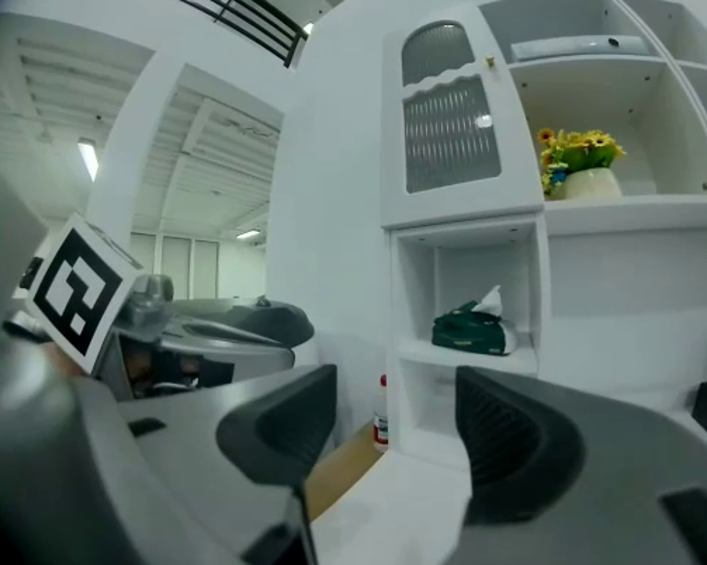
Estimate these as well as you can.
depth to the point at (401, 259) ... 42.0 cm.
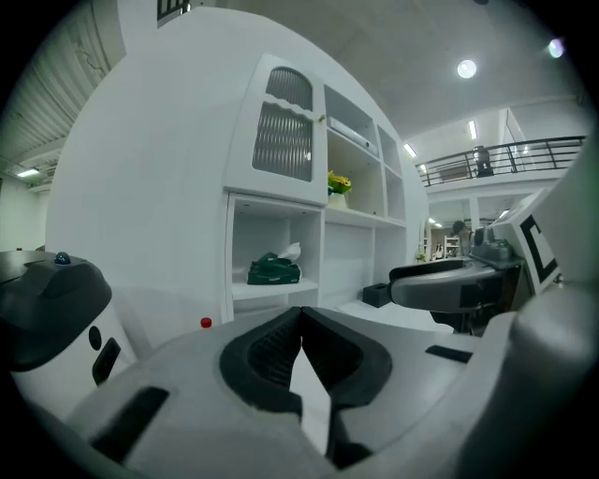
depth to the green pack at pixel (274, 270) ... 39.8 cm.
